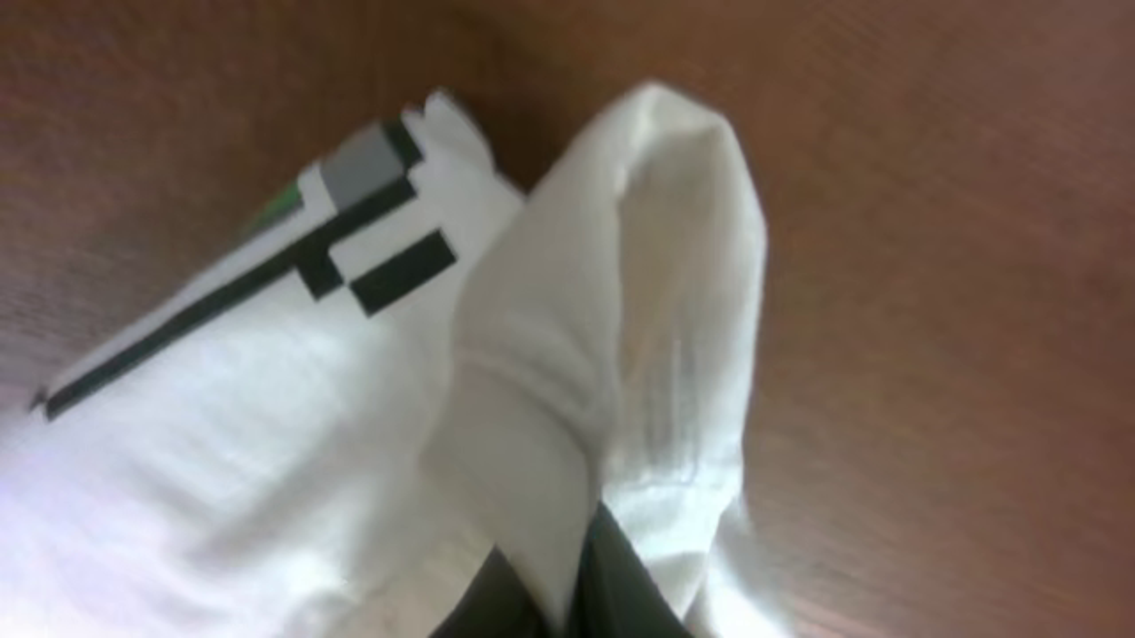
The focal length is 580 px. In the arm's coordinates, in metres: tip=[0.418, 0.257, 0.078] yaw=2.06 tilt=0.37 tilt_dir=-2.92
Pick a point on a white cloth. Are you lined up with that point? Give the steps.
White cloth: at (226, 511)
Going straight down, the gripper lands at: (535, 406)
Gap right in the picture ≈ -0.076 m
Gap up in the picture ≈ -0.016 m
Picture right, in the arm's axes = (cos(yaw), sin(yaw)) = (cos(2.06), sin(2.06)) = (-0.470, 0.883)
Picture up, in the arm's axes = (-sin(yaw), cos(yaw)) = (-0.883, -0.470)
Move = gap right × picture right + gap up × picture up = -0.076 × (-0.470, 0.883) + (-0.016) × (-0.883, -0.470) = (0.050, -0.060) m
Goal = tip + move = (0.418, 0.257) + (0.050, -0.060) = (0.468, 0.197) m
Distance to move = √(0.050² + (-0.060)²) = 0.078 m
Lined up (within 0.02 m)? 0.078 ≥ 0.02, so no
